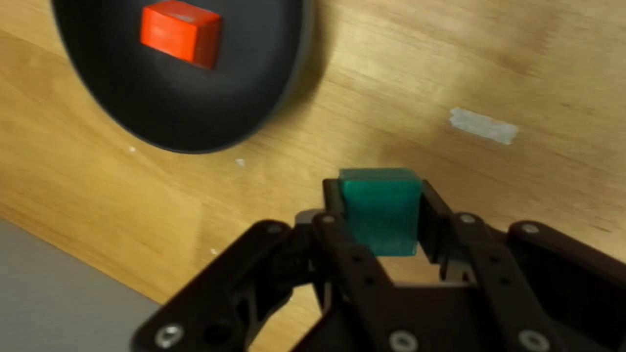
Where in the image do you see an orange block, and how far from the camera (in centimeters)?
(171, 31), 24.1 cm
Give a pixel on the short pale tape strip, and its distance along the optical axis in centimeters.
(483, 126), 22.9 cm
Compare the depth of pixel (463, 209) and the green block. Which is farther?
In terms of distance to the camera, between pixel (463, 209) and the green block the larger belongs to pixel (463, 209).
